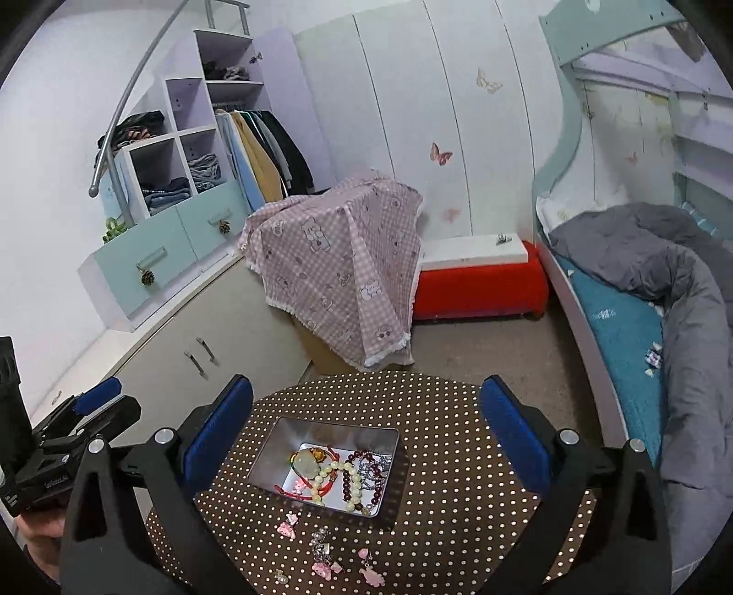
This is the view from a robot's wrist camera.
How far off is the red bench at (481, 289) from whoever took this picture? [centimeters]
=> About 132.4 cm.
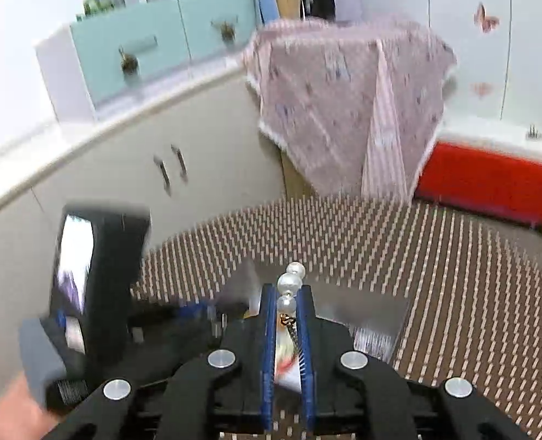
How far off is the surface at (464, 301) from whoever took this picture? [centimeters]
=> About 28.9 cm.
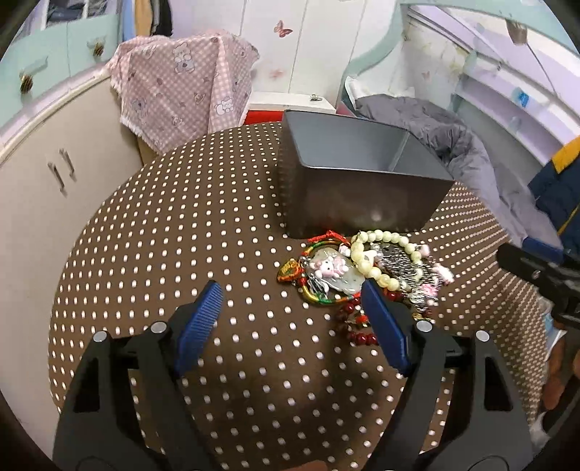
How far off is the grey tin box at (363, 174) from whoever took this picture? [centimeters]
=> About 13.5 cm.
